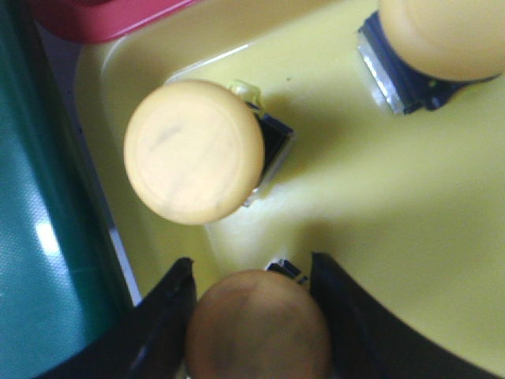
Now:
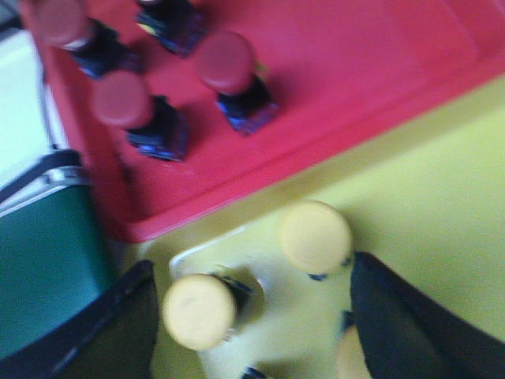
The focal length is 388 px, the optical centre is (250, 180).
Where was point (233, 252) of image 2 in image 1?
[263, 71]
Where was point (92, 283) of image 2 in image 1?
[8, 94]
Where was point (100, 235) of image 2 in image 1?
[21, 12]
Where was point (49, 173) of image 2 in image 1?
out of view
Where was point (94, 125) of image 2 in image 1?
out of view
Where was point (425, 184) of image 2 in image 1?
out of view
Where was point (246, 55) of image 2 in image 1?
out of view
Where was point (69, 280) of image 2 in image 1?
out of view
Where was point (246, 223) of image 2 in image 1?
[288, 21]
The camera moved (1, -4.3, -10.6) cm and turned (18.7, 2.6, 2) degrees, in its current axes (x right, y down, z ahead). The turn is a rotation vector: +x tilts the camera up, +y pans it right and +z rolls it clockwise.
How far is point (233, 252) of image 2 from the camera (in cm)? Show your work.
Same point in image 1: (263, 71)
Lens distortion: small
Corrected for the turn = (263, 71) rotated by (-18.7, -2.6, -2) degrees = (244, 200)
Parallax in y = 200 - 252 = -52 px
Pixels from centre = 200 - 180 = 20 px
Depth = (focal length × move down - pixels from centre × move ahead) / parallax = (388 × (-4.3) - 20 × (-10.6)) / (-52) = (-1668.4 - (-212)) / (-52) = -1456.4 / (-52) = 28.0 cm
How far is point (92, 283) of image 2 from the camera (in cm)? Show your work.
Same point in image 1: (8, 94)
Lens distortion: small
Corrected for the turn = (8, 94) rotated by (-18.7, -2.6, -2) degrees = (-14, 230)
Parallax in x = -14 - 92 = -106 px
Pixels from centre = -14 - 250 = -264 px
Depth = (focal length × move right - pixels from centre × move ahead) / parallax = (388 × 1 - (-264) × (-10.6)) / (-106) = (388 - 2798.4) / (-106) = -2410.4 / (-106) = 22.7 cm
